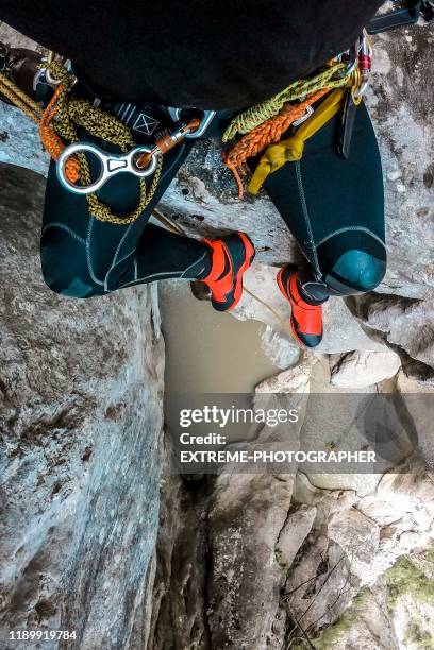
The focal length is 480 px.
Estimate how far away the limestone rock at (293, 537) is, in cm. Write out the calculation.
Opposite edges: (313, 506), (280, 565)
Real span ≈ 44.3 cm
Apparent span = √((313 − 280)² + (565 − 506)²) = 68 px
Depth = focal length × real span / apparent span = 480 × 44.3 / 68 = 312.7 cm
